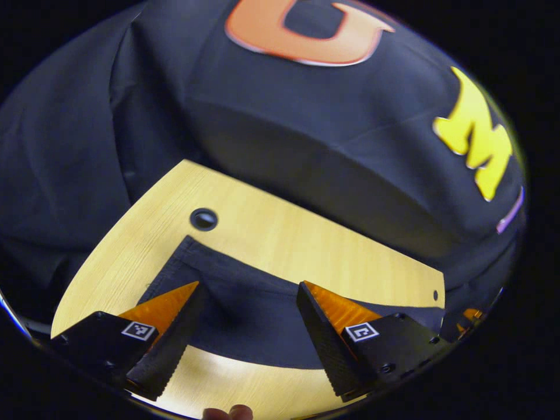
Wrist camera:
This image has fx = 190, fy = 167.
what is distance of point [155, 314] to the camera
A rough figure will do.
About 0.07 meters.

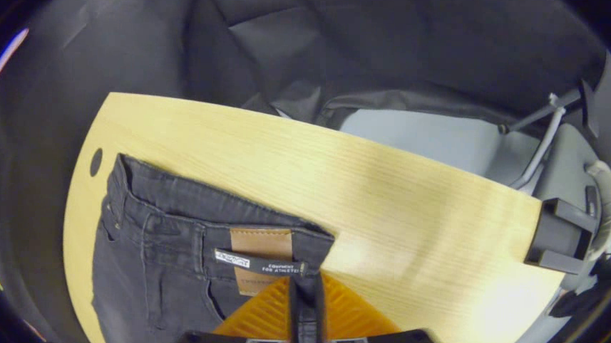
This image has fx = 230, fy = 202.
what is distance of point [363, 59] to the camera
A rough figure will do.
About 0.73 meters.

